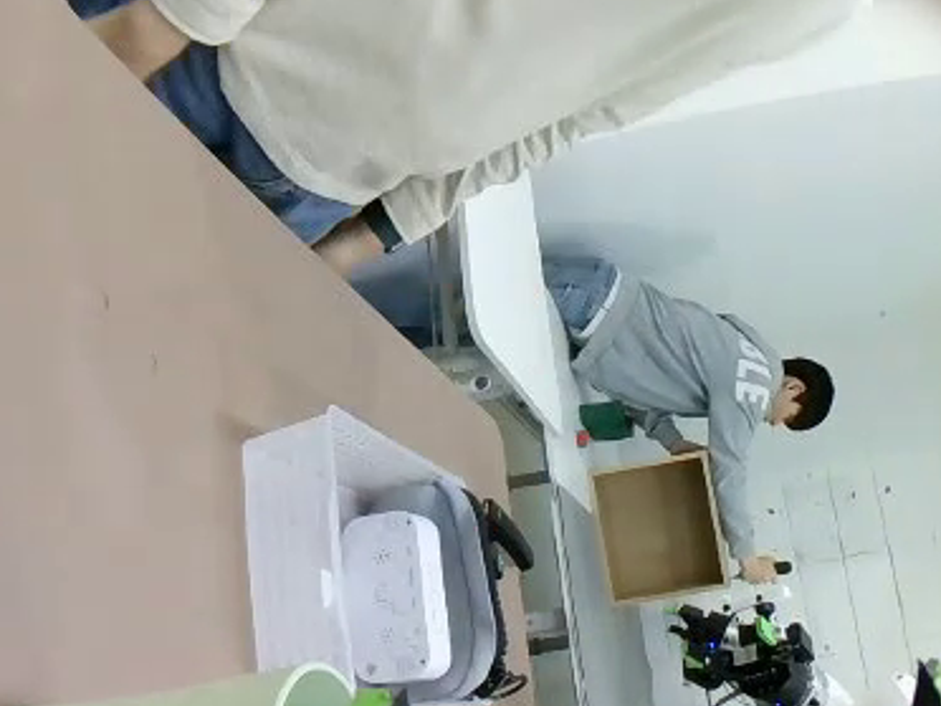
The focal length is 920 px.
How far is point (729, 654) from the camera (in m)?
1.049
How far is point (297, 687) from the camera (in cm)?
33.1
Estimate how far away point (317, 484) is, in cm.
57.2
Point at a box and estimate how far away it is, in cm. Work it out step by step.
Pixel: (653, 507)
Edge pixels: (647, 465), (672, 596)
Apparent span = √((672 - 647)² + (596 - 465)²) = 133 px
Actual span ≈ 35.1 cm
Distance from the camera = focal length · actual span / apparent span = 920 · 35.1 / 133 = 242.8 cm
